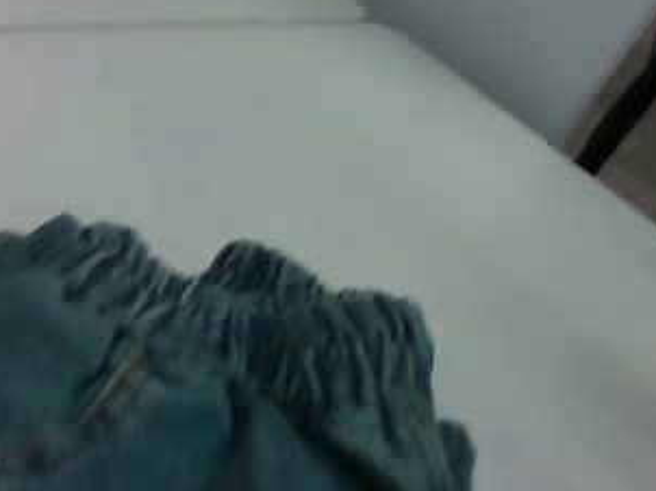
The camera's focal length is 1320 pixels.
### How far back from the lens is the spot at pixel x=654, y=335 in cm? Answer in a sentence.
The spot at pixel x=654, y=335 is at a depth of 69.8 cm.

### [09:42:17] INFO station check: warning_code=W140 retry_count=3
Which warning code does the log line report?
The log line reports warning code W140.

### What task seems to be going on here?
It looks like a piece of clothing is being handled on a white surface, perhaps to fold or arrange it.

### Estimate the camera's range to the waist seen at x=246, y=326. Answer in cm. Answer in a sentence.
From the lens, the waist seen at x=246, y=326 is about 43.7 cm away.

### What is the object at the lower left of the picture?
It is a blue denim garment with a gathered edge.

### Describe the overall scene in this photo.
A piece of blue denim clothing with a gathered, elastic-looking edge lies on a plain white surface. The picture is blurry, with a pale grey area and a dark bar near the upper right corner.

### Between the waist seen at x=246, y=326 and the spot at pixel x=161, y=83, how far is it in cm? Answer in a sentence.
The waist seen at x=246, y=326 lies at a distance from the spot at pixel x=161, y=83 of about 22.5 cm.

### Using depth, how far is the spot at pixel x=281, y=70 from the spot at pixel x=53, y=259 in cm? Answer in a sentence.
A straight line from the spot at pixel x=281, y=70 to the spot at pixel x=53, y=259 would be 33.2 cm long.

